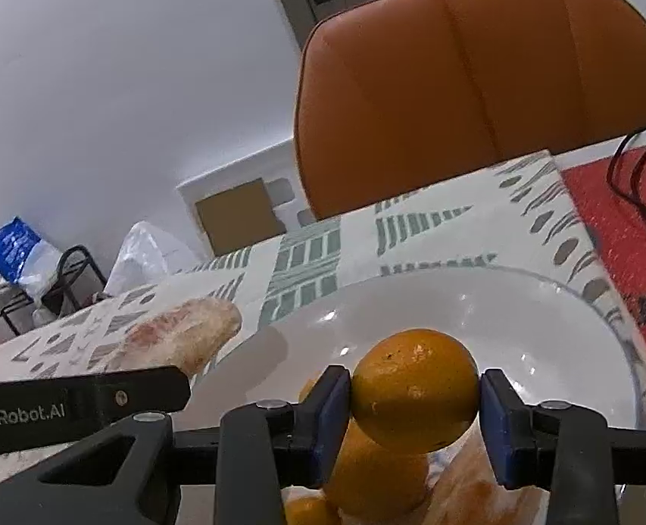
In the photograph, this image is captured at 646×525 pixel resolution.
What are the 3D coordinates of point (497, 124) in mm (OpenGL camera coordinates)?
(217, 175, -677)

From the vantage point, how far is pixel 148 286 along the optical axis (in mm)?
535

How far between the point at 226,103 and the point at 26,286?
931 mm

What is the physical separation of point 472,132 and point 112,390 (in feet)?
1.981

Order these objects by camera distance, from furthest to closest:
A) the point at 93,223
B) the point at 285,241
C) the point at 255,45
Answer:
the point at 93,223 > the point at 255,45 > the point at 285,241

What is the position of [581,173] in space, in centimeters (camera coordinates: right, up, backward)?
(18.9, 6.6, -38.4)

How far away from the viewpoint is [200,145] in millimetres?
1734

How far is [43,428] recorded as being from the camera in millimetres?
143

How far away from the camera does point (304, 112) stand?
0.644 metres

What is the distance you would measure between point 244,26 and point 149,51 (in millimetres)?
318

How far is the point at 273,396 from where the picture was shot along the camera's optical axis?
27.7cm

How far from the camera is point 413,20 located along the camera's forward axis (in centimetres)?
66.3

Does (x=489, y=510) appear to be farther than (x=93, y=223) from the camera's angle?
No

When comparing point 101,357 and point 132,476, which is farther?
point 101,357

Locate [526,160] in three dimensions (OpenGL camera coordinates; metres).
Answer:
(0.162, 0.082, -0.427)

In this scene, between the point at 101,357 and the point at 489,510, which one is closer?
the point at 489,510

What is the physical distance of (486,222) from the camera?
36.7 centimetres

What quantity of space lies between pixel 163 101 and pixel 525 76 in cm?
131.0

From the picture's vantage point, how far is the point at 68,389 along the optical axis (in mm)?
151

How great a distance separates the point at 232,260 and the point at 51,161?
1623 millimetres

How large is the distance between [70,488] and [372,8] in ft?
2.349

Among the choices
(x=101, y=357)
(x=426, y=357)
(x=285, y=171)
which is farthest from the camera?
(x=285, y=171)

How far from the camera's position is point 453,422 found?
12.8 centimetres
